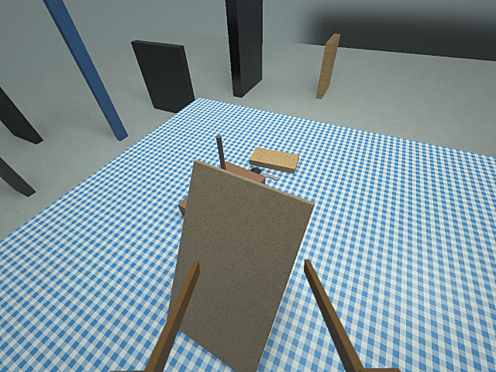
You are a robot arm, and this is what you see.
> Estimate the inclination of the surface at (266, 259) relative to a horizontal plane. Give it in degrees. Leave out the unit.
58
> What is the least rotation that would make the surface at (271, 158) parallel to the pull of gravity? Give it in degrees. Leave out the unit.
90
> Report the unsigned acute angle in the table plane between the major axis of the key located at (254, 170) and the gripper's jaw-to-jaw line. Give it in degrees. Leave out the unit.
28
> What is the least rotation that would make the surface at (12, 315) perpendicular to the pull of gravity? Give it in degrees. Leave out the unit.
0
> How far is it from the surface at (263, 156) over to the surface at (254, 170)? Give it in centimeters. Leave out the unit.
3.3
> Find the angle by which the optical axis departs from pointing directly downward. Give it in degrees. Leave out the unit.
44
